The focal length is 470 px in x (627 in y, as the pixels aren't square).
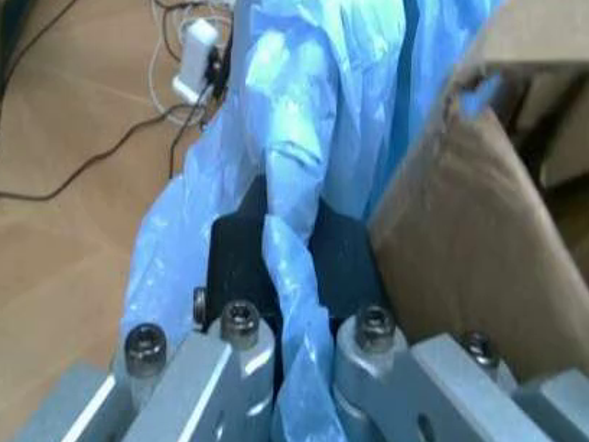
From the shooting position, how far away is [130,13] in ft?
4.64

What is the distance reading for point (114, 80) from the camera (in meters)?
1.25

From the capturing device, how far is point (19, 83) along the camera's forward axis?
1.11 m

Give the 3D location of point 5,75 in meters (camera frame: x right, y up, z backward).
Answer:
(-0.710, 0.267, -1.067)

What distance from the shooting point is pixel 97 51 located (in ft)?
4.19

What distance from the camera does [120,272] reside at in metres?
0.97

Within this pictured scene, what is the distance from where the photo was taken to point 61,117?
111.1 cm

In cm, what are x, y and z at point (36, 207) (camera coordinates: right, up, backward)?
(-56.5, 2.2, -96.7)

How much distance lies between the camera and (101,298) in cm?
92.6

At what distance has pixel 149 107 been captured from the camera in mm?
1247

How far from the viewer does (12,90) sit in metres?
1.10

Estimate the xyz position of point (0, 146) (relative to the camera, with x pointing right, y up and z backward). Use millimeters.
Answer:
(-677, 128, -1004)
